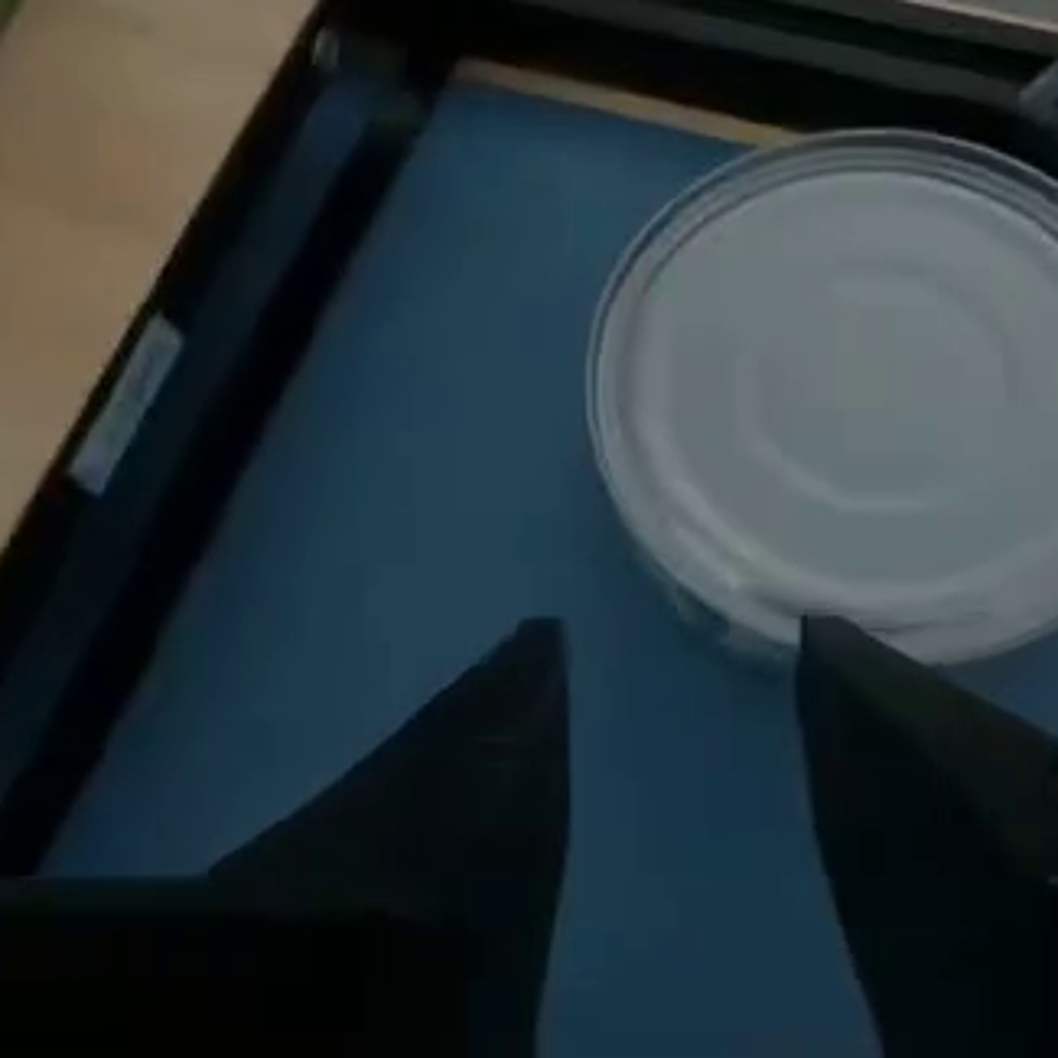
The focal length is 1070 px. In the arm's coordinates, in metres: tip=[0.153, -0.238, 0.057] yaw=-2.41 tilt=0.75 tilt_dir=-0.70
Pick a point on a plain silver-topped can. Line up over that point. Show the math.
Plain silver-topped can: at (890, 389)
Where the gripper would land: (697, 746)
Error right in the image ≈ 0.030 m
Error up in the image ≈ 0.043 m
Image right, in the arm's axes = (cos(yaw), sin(yaw)) = (cos(-2.41), sin(-2.41)) = (-0.744, -0.668)
Image up, in the arm's axes = (-sin(yaw), cos(yaw)) = (0.668, -0.744)
Move = error right × image right + error up × image up = 0.030 × (-0.744, -0.668) + 0.043 × (0.668, -0.744) = (0.006, -0.052) m
Target = tip + move = (0.153, -0.238) + (0.006, -0.052) = (0.159, -0.290) m
Length of the move = √(0.006² + (-0.052)²) = 0.052 m
Already lined up (within 0.02 m)? 0.052 ≥ 0.02, so no
